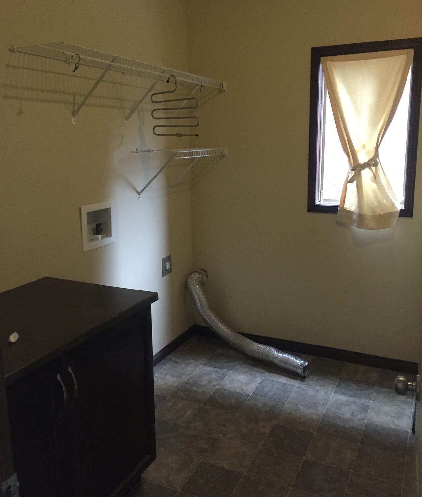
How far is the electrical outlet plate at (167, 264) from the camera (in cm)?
323.2
